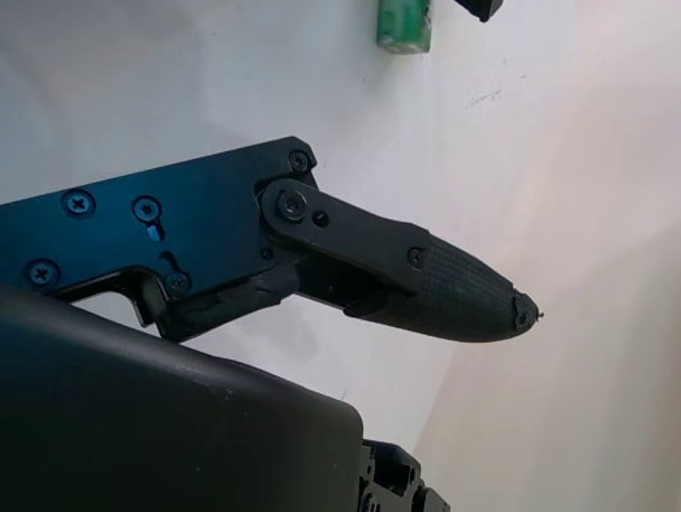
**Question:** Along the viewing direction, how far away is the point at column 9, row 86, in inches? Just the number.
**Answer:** 7.3

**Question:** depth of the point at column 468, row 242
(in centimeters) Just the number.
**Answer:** 60.8

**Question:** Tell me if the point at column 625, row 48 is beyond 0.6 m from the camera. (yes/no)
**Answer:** Yes

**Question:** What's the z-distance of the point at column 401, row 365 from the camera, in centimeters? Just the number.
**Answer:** 51.7

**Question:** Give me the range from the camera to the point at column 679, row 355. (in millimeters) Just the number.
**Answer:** 864

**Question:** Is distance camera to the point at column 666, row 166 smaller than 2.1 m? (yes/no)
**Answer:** Yes

